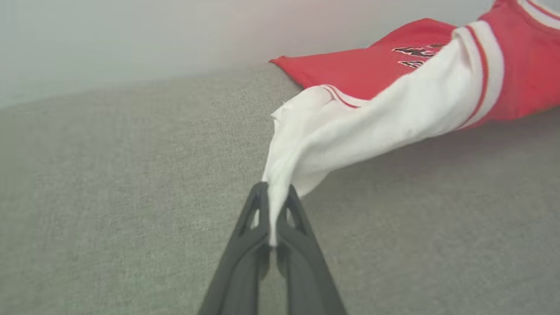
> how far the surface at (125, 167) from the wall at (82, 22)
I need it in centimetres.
33.1cm
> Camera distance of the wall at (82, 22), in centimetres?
41.6cm
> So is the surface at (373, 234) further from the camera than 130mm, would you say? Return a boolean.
true
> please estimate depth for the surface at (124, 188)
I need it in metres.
0.200m
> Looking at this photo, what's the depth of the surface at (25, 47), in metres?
0.414m
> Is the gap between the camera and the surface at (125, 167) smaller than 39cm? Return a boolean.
true
